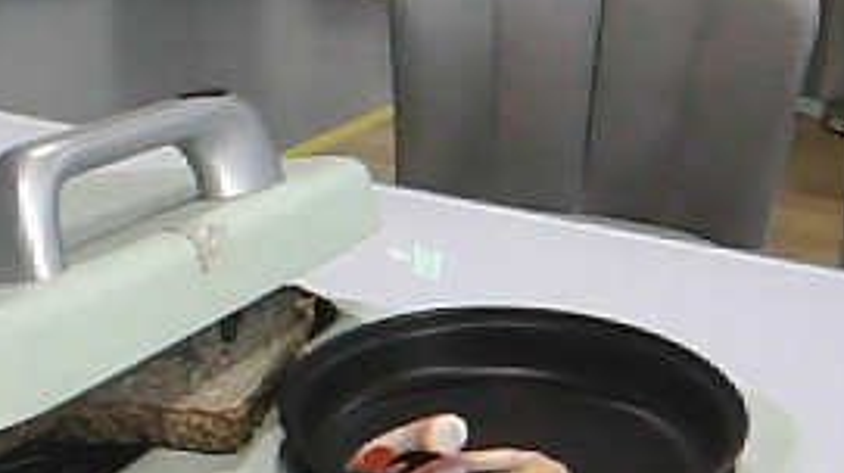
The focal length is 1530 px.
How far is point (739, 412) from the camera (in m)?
0.548
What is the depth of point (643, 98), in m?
1.823
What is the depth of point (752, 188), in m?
1.762
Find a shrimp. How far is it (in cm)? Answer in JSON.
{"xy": [437, 434], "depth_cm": 52.1}
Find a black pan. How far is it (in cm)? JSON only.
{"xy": [590, 390], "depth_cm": 60.2}
